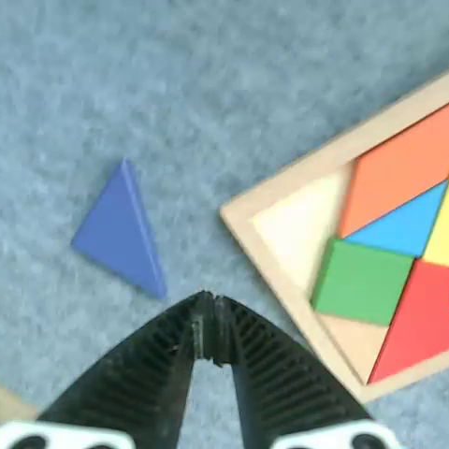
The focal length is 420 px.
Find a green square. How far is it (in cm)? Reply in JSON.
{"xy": [360, 281], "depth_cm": 18.1}
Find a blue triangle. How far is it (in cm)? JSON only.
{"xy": [402, 231], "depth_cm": 17.4}
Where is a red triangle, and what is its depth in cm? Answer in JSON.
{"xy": [425, 327], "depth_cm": 18.8}
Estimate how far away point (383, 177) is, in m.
0.168
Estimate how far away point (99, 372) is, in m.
0.089
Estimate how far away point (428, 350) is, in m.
0.192
